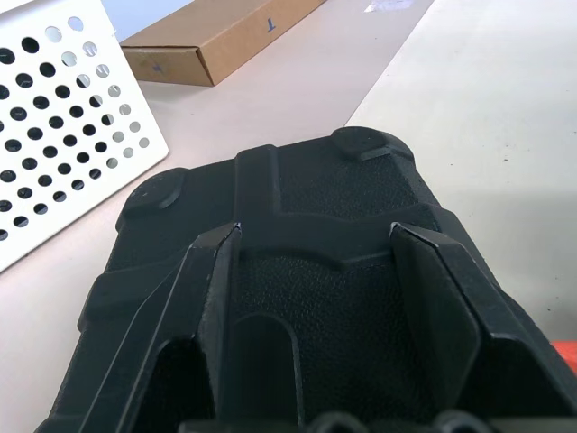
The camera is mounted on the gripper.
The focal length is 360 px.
- How far does the camera sit from the spot at pixel (106, 61), in cm?
= 22.8
- How far does the camera sit from the spot at pixel (470, 195), in cm?
= 18.5
- How far does the camera sit from the spot at pixel (410, 311), in cm?
= 8.1
- How far does the camera sit from the spot at pixel (394, 108), in cm?
= 25.9
- How far does the camera sit from the spot at pixel (220, 235), in cm?
= 9.0
- How far does the camera sit from the spot at pixel (320, 142), in cm?
= 13.6
- Estimate depth: the spot at pixel (16, 250). Give it in cm.
= 22.8
